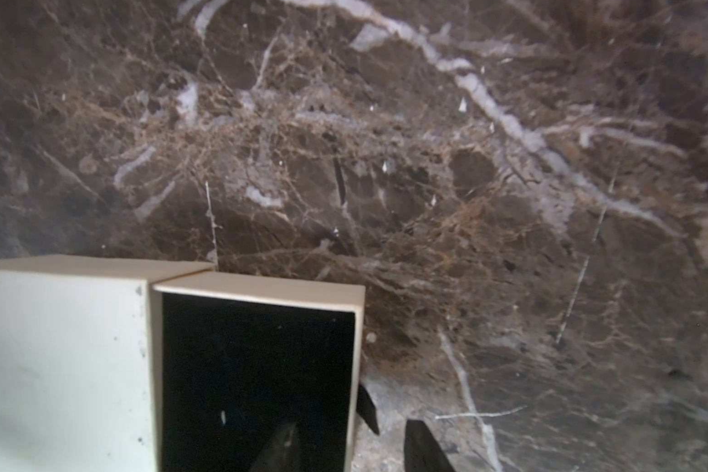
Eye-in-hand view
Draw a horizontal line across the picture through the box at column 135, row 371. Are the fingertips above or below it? Below.
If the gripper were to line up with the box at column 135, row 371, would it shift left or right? Left.
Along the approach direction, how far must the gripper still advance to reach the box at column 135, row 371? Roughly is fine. 1 cm.
